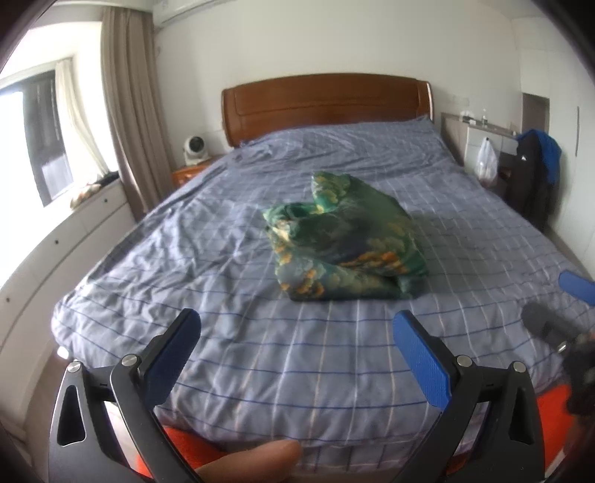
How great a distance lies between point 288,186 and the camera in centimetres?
89.9

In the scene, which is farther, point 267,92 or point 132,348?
point 267,92

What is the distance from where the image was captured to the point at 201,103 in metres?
1.755

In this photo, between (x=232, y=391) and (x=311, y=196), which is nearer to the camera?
(x=232, y=391)

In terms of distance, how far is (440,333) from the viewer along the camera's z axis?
11.67 inches

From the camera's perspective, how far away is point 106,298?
42.3 centimetres

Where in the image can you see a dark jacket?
[536,175]

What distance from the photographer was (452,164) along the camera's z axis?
1065 millimetres

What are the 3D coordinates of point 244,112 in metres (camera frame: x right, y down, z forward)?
(-0.435, -1.147, 1.686)

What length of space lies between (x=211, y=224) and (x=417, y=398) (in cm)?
68.3

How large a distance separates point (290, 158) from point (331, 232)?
1.026 meters

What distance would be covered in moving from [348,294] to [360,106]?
1.726 metres

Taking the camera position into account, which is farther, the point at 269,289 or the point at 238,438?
the point at 269,289

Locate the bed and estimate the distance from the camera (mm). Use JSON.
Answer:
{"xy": [223, 260], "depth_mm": 532}

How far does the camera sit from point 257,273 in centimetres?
48.5

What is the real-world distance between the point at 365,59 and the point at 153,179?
7.254 feet

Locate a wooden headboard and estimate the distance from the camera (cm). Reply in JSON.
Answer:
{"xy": [327, 100], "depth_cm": 156.6}

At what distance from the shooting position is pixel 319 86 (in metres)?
1.516

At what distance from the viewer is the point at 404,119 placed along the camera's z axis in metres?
1.542

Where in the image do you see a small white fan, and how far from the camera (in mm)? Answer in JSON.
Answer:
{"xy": [194, 149], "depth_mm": 1855}

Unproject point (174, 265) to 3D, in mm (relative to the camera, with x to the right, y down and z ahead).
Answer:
(-304, 47, 523)
